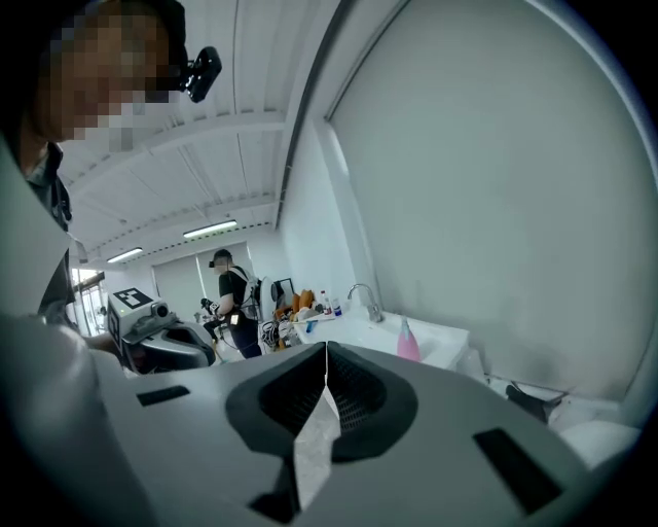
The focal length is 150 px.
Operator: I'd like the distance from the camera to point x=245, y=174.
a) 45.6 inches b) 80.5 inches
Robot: b)
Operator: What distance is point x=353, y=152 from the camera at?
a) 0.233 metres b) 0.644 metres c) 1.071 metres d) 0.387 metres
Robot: c)
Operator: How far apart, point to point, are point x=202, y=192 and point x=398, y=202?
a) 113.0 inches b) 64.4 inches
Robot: a)
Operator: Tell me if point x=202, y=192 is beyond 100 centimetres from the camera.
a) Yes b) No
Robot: a)
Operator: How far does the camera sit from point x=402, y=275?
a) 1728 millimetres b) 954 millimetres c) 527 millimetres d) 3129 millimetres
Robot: b)
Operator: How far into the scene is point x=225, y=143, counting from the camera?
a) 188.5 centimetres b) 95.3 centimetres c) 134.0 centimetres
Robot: c)
